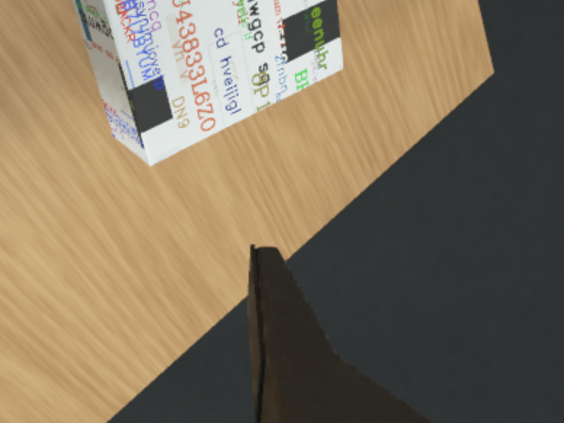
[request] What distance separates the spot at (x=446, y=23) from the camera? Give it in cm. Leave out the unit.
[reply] 36.8
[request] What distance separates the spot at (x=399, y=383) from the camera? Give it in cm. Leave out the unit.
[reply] 174.5
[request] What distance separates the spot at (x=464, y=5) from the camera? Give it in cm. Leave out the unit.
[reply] 37.0
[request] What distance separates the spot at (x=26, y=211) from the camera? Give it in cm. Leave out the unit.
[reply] 27.3
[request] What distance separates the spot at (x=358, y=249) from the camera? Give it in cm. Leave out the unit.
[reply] 144.6
